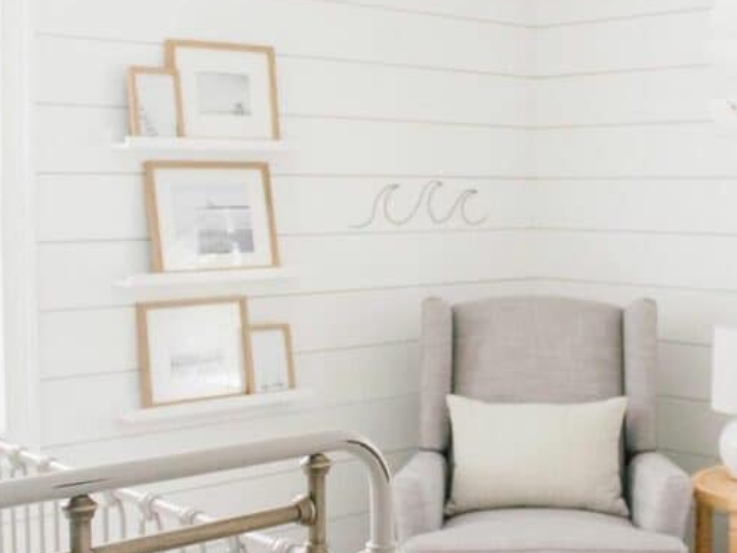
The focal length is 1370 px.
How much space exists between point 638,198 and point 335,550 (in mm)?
1375

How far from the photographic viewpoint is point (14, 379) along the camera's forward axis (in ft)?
10.3

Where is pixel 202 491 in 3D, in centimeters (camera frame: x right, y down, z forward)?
(-44, 56, 355)

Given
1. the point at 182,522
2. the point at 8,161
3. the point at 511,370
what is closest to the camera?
the point at 182,522

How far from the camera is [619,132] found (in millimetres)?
4133

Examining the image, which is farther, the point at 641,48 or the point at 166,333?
the point at 641,48

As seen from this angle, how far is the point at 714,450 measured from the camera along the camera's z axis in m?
3.95

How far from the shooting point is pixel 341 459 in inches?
152

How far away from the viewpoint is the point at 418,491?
328 centimetres

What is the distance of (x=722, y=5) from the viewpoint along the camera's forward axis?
352 centimetres

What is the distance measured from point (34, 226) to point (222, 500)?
0.92 metres

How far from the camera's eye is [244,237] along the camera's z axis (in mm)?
3548

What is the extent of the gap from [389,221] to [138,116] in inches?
36.6

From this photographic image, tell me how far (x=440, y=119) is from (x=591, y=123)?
0.48 metres

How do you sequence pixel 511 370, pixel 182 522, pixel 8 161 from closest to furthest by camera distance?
1. pixel 182 522
2. pixel 8 161
3. pixel 511 370

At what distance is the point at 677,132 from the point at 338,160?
993 mm

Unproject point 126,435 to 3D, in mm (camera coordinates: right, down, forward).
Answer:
(-600, 395, 3366)

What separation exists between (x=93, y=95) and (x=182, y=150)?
0.26 metres

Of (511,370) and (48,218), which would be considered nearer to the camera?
(48,218)

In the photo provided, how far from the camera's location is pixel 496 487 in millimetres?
3488

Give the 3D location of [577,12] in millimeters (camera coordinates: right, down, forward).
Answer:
(643, -811, 4238)

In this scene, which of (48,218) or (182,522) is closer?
(182,522)

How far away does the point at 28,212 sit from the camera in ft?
10.4
